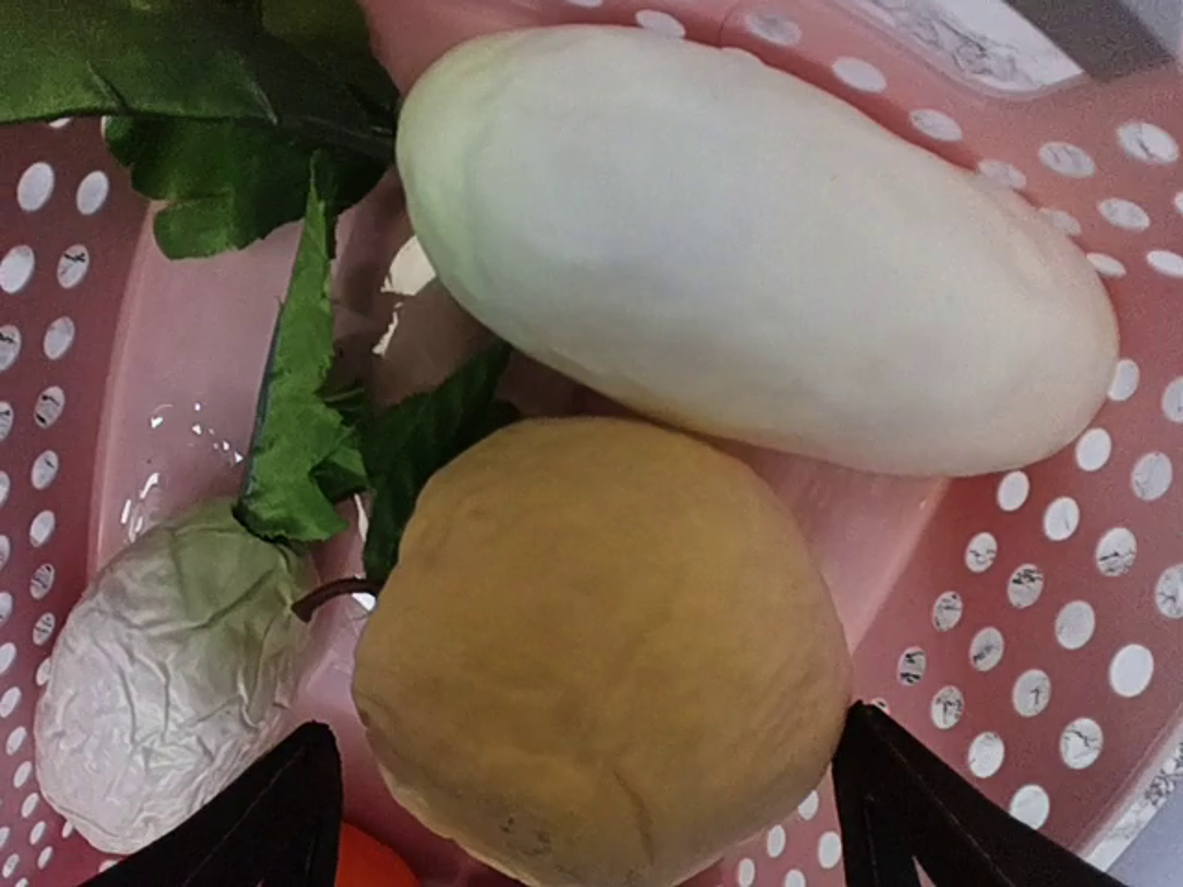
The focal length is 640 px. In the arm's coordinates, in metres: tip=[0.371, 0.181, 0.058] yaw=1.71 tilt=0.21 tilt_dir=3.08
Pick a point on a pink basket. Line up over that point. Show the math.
Pink basket: at (1012, 605)
Spot straight below the gripper: (583, 761)
Offset right in the image ≈ 0.086 m
Offset up in the image ≈ 0.015 m
Image right, in the arm's axes = (cos(yaw), sin(yaw)) = (cos(1.71), sin(1.71)) = (-0.139, 0.990)
Image up, in the arm's axes = (-sin(yaw), cos(yaw)) = (-0.990, -0.139)
Move = offset right · image right + offset up · image up = 0.086 · (-0.139, 0.990) + 0.015 · (-0.990, -0.139) = (-0.027, 0.083) m
Target = tip + move = (0.371, 0.181) + (-0.027, 0.083) = (0.344, 0.264) m
Distance to move = √((-0.027)² + 0.083²) = 0.087 m
Lined up to begin with (within 0.02 m)? 0.087 ≥ 0.02, so no
